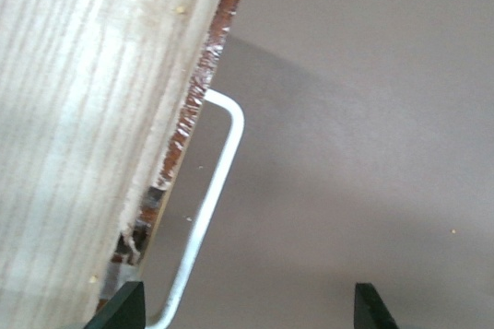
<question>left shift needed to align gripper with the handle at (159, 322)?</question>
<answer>yep</answer>
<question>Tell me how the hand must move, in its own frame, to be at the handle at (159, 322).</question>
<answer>4.3in left, then 4.7in down, then 7.9in forward</answer>
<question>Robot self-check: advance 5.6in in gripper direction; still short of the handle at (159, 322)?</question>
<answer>yep</answer>
